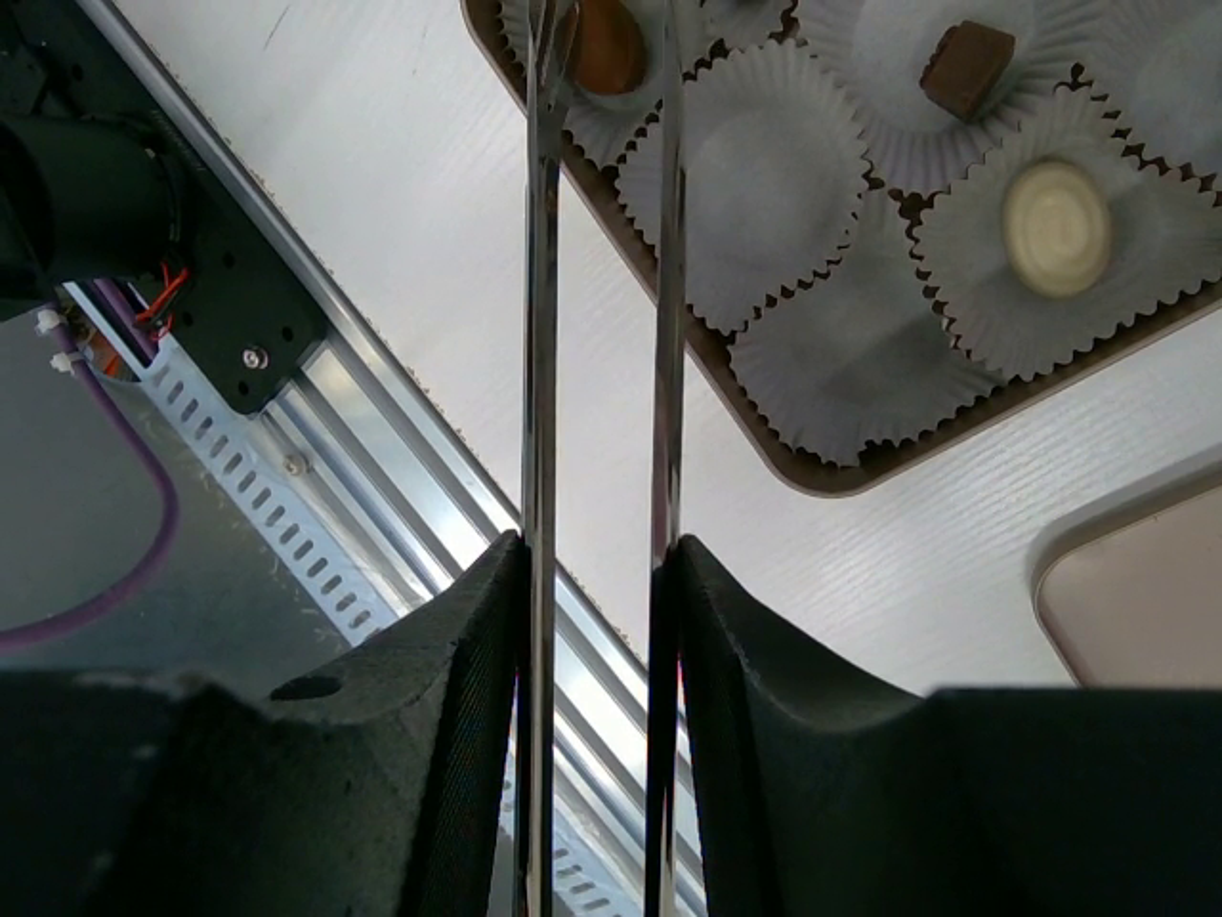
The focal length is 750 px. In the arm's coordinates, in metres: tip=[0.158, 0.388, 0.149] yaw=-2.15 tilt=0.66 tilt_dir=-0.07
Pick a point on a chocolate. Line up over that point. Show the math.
Chocolate: pixel (974, 56)
Going straight down, the gripper lands at: (737, 403)
Offset right in the picture ≈ 0.062 m
Offset up in the picture ≈ 0.104 m
Picture right, in the arm's axes = (cos(yaw), sin(yaw)) = (cos(-2.15), sin(-2.15)) = (-0.547, -0.837)
Picture up, in the arm's axes = (-sin(yaw), cos(yaw)) = (0.837, -0.547)
Move = offset right · picture right + offset up · picture up = 0.062 · (-0.547, -0.837) + 0.104 · (0.837, -0.547) = (0.053, -0.109) m
Target = tip + move = (0.158, 0.388) + (0.053, -0.109) = (0.211, 0.279) m
Length of the move = √(0.053² + (-0.109)²) = 0.121 m
Lined up before moving (within 0.02 m)? 0.121 ≥ 0.02, so no
